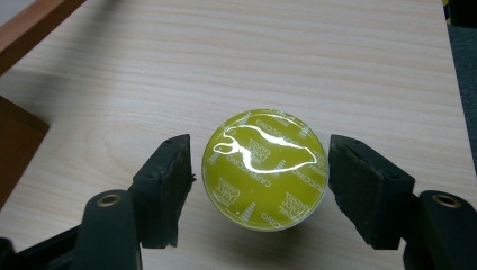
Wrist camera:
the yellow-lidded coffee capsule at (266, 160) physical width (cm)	4.4
